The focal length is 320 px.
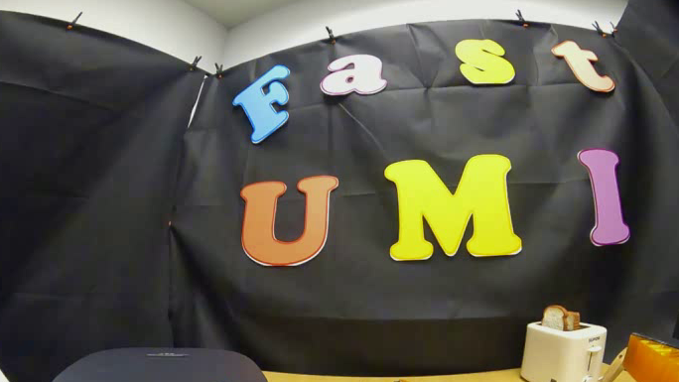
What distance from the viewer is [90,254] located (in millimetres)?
710

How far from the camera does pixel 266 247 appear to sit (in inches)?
33.42

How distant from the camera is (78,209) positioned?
0.711 meters

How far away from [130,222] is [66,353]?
0.522 m

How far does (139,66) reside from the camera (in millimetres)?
931

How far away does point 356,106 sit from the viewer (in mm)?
922

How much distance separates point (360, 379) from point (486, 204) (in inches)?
22.65

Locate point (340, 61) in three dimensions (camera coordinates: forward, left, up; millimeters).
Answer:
(1014, -13, 517)

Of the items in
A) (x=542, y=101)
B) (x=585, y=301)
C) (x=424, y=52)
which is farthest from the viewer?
(x=424, y=52)

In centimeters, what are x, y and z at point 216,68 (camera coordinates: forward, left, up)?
(124.9, 52.0, 64.9)

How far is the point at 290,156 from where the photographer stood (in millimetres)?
956

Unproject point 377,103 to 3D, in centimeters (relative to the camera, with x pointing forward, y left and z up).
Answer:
(89.5, -11.3, 29.5)

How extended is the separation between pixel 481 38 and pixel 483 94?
11.07 inches

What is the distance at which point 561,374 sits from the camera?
14.76 inches

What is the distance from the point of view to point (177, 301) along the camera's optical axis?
0.862m

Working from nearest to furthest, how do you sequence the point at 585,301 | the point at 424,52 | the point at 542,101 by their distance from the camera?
the point at 585,301 → the point at 542,101 → the point at 424,52

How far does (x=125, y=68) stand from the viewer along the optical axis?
2.881ft

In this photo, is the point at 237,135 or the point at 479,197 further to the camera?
the point at 237,135

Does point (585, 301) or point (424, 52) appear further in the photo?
point (424, 52)

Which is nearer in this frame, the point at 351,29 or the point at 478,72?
the point at 478,72

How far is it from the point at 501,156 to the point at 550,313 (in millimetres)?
428

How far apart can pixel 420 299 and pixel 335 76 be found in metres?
0.809

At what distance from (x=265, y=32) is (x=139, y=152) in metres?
1.270
